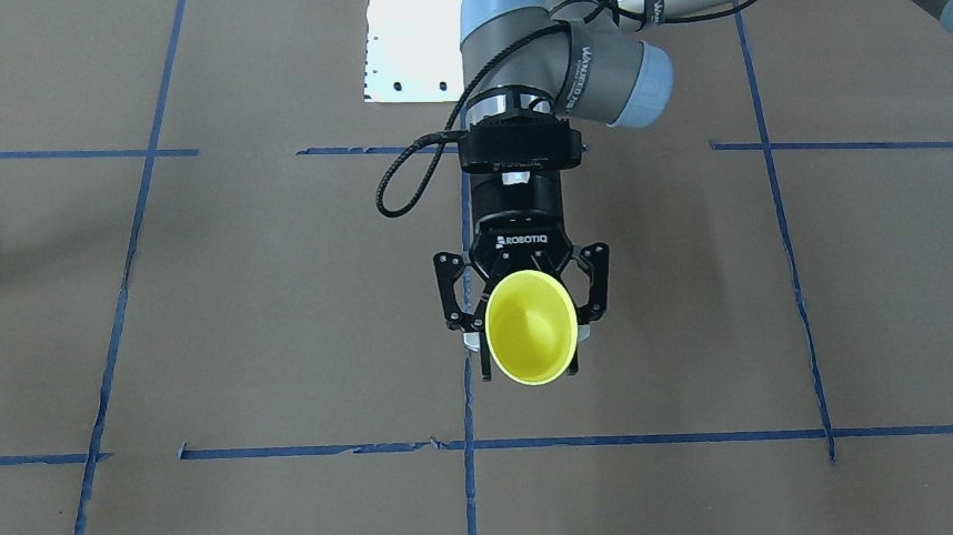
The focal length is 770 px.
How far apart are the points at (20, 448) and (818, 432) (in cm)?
86.2
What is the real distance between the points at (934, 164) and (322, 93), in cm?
81.9
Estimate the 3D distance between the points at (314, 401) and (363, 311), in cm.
12.0
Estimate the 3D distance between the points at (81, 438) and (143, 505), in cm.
10.7
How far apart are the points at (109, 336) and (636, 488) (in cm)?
61.5
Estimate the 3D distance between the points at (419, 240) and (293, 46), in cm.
36.6
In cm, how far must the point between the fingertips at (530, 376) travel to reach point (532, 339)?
5.1
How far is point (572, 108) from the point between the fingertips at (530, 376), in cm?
24.6
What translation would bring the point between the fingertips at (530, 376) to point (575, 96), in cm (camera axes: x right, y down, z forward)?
4.0, -24.0, 5.3
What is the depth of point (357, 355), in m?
0.876
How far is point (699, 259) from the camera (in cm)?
94.5
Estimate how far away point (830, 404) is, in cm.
87.7
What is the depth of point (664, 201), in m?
0.975
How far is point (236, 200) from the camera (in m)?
0.953
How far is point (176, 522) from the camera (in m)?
0.787
